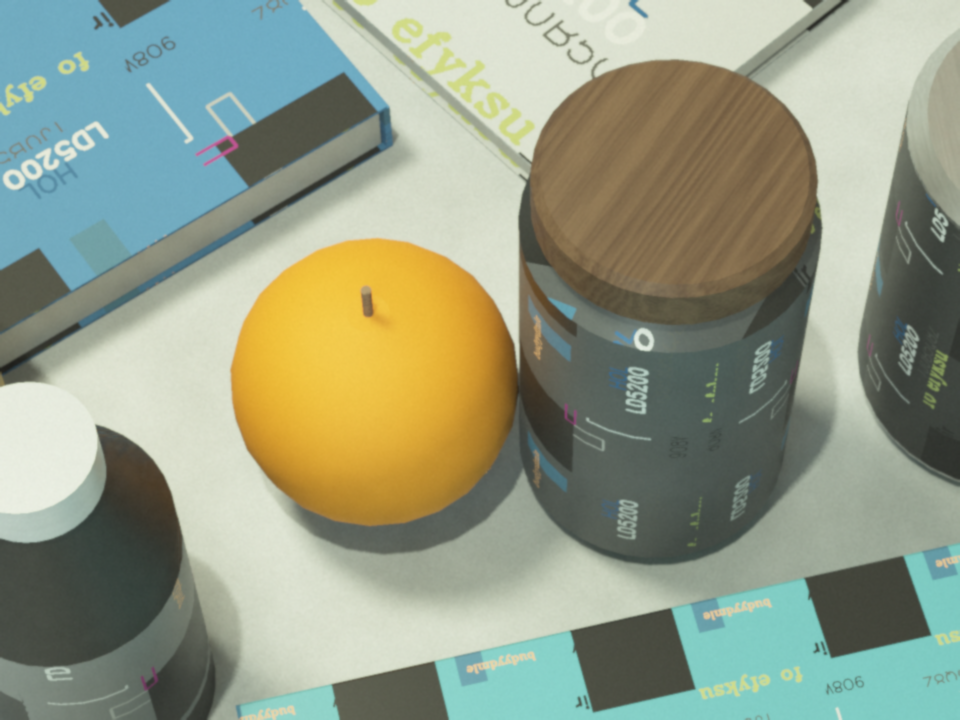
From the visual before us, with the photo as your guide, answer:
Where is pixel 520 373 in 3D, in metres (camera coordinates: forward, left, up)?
(0.627, -0.010, -0.003)

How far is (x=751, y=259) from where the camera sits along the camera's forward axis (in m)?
0.551

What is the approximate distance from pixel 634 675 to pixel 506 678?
0.028m

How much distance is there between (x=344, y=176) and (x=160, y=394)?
3.18 inches

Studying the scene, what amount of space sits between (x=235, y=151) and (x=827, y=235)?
0.157m

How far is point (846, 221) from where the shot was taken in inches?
27.72

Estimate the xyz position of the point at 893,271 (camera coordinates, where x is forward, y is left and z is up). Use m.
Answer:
(0.621, -0.097, 0.021)

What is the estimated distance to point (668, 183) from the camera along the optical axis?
56.0cm

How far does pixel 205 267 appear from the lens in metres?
0.700

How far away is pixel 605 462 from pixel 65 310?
0.516 ft

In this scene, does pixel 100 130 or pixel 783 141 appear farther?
pixel 100 130

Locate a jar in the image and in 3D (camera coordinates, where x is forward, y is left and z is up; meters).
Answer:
(663, 304), at (0.551, -0.038, 0.012)

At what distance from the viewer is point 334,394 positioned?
61.2cm

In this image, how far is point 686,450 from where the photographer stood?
1.973ft

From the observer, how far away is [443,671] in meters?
0.579

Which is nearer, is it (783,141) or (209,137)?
(783,141)

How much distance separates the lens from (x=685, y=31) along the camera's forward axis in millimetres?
722

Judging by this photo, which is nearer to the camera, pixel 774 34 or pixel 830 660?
pixel 830 660
